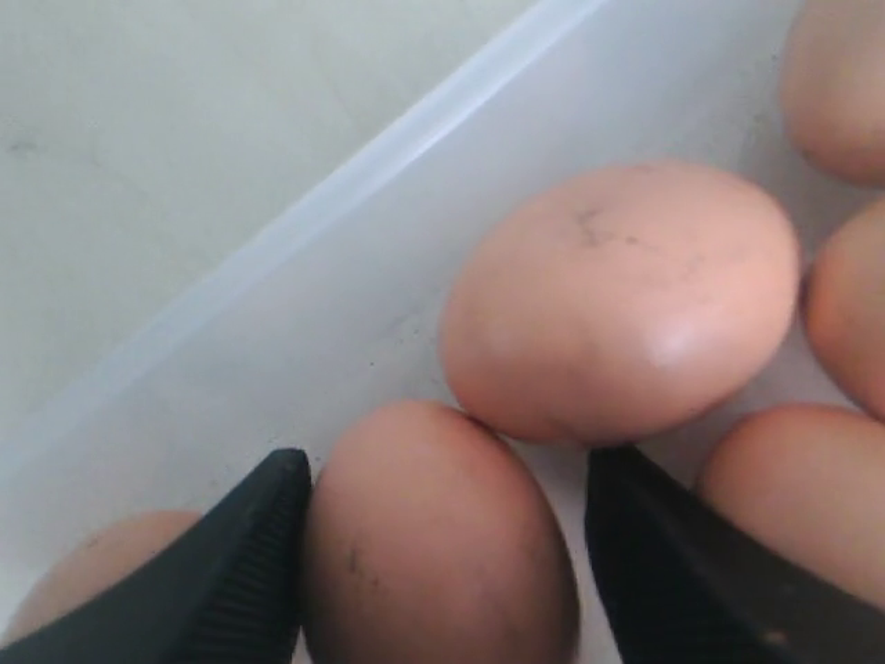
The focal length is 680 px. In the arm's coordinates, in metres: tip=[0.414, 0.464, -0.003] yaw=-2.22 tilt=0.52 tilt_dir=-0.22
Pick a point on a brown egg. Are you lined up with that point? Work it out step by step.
Brown egg: pixel (437, 560)
Going straight down, the gripper lands at: (449, 498)
Gap right in the image ≈ 0.005 m
Gap up in the image ≈ -0.002 m
Image right, in the arm's axes = (cos(yaw), sin(yaw)) = (cos(-2.22), sin(-2.22)) = (-0.605, -0.797)
Image up, in the arm's axes = (-sin(yaw), cos(yaw)) = (0.797, -0.605)
Move = gap right · image right + gap up · image up = 0.005 · (-0.605, -0.797) + (-0.002) · (0.797, -0.605) = (-0.005, -0.003) m
Target = tip + move = (0.414, 0.464) + (-0.005, -0.003) = (0.409, 0.461) m
Distance to move = √((-0.005)² + (-0.003)²) = 0.006 m
Lined up (within 0.02 m)? 0.006 < 0.02, so yes
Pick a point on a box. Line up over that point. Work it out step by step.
Box: pixel (311, 328)
Going straight down, the gripper lands at: (449, 498)
Gap right in the image ≈ -0.036 m
Gap up in the image ≈ 0.033 m
Image right, in the arm's axes = (cos(yaw), sin(yaw)) = (cos(-2.22), sin(-2.22)) = (-0.605, -0.797)
Image up, in the arm's axes = (-sin(yaw), cos(yaw)) = (0.797, -0.605)
Move = gap right · image right + gap up · image up = -0.036 · (-0.605, -0.797) + 0.033 · (0.797, -0.605) = (0.048, 0.009) m
Target = tip + move = (0.414, 0.464) + (0.048, 0.009) = (0.462, 0.473) m
Distance to move = √(0.048² + 0.009²) = 0.049 m
Already lined up (within 0.02 m)? 0.049 ≥ 0.02, so no
